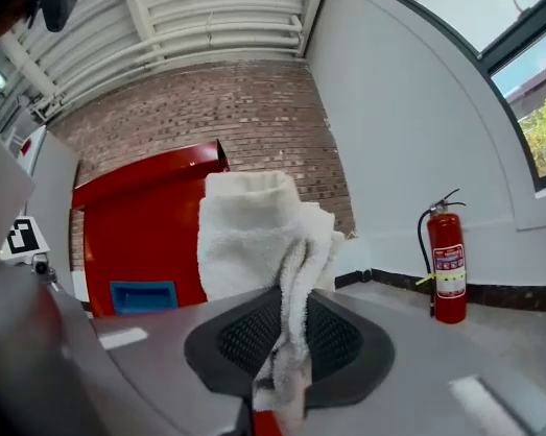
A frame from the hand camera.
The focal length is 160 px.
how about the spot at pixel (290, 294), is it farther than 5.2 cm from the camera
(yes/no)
yes
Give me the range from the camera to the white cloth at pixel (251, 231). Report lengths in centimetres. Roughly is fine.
The white cloth at pixel (251, 231) is at a depth of 10 cm.
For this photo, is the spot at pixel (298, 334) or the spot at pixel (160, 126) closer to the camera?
Between the spot at pixel (298, 334) and the spot at pixel (160, 126), the one more in the foreground is the spot at pixel (298, 334).
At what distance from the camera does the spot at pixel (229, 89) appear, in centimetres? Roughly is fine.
The spot at pixel (229, 89) appears at a camera distance of 131 cm.
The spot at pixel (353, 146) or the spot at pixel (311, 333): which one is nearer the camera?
Between the spot at pixel (353, 146) and the spot at pixel (311, 333), the lens is nearest to the spot at pixel (311, 333).
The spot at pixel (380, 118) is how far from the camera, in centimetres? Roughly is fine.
Relative to the camera, the spot at pixel (380, 118) sits at a depth of 73 cm.
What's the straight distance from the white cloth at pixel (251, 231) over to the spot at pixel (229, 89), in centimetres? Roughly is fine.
distance from the white cloth at pixel (251, 231) to the spot at pixel (229, 89) is roughly 183 cm
